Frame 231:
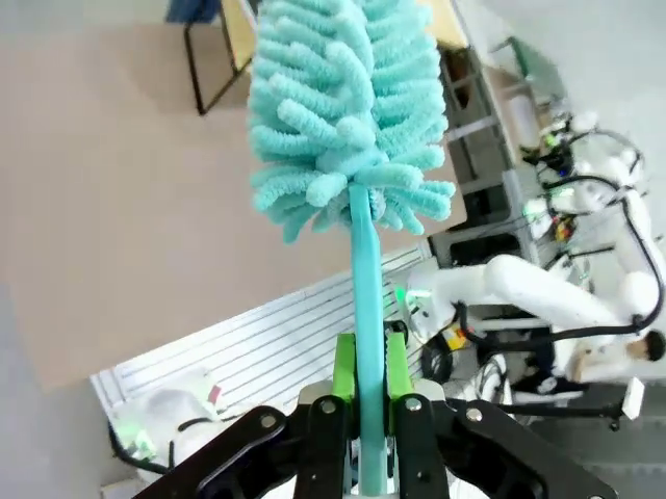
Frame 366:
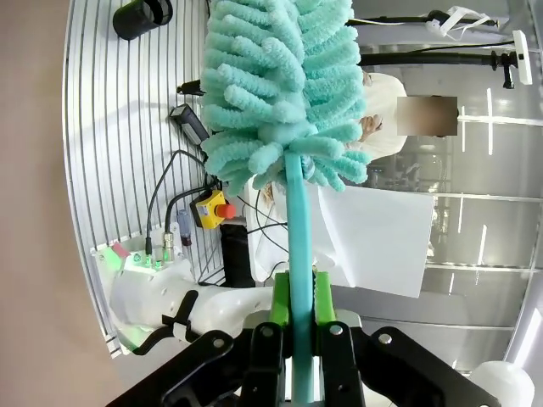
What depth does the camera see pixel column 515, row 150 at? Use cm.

about 189.0 cm

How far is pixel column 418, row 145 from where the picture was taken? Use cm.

about 226.5 cm

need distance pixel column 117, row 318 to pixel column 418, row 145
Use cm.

about 239.8 cm

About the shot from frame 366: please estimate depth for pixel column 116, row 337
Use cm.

about 54.4 cm

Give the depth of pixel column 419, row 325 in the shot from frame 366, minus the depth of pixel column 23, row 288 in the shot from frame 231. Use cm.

208.1 cm

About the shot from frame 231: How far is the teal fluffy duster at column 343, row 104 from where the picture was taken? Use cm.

about 11.4 cm

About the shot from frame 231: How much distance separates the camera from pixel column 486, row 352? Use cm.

about 123.6 cm

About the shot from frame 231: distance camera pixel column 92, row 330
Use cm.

about 48.1 cm

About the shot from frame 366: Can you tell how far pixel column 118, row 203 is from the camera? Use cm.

about 55.9 cm

